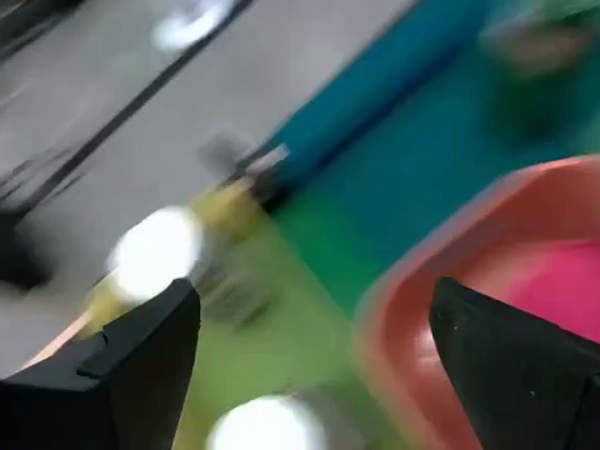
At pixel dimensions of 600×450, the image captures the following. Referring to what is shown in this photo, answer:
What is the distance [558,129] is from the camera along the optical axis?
27.5cm

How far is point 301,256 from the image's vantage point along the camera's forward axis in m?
0.30

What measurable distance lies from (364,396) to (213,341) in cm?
11.4

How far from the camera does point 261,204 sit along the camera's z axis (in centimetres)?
31.9

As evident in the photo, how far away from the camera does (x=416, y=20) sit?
0.27m

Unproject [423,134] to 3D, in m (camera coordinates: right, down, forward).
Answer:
(0.091, -0.067, 0.308)

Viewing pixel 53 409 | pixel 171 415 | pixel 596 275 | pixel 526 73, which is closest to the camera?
pixel 53 409

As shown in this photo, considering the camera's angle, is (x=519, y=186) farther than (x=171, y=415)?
Yes

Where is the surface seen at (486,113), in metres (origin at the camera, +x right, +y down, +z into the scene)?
(0.133, -0.080, 0.298)

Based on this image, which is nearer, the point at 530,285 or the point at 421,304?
the point at 530,285

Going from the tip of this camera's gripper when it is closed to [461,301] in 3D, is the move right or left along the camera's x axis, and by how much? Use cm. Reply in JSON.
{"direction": "right", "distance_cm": 3.2}

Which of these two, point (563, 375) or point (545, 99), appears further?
point (545, 99)

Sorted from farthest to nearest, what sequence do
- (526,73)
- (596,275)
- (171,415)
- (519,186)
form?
(526,73) > (519,186) > (596,275) > (171,415)

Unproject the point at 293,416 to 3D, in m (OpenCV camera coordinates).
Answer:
(-0.003, 0.080, 0.168)

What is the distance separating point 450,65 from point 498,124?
61 millimetres

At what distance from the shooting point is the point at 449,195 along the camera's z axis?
28.8 cm

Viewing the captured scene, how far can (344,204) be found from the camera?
30.8 centimetres

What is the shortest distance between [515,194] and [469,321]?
5.26 inches

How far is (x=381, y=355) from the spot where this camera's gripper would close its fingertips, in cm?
9.5

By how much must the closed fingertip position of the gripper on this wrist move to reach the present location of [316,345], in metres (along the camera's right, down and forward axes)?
(0.008, 0.061, 0.164)

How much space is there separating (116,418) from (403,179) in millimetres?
270

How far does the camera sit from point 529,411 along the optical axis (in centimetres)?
7.1

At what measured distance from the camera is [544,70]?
23.1 cm

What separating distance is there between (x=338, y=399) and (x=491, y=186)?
17.3 cm

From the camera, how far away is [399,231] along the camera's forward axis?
0.29m

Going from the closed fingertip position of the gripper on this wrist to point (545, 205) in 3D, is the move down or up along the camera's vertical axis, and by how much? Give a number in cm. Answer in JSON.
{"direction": "up", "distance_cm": 3.0}
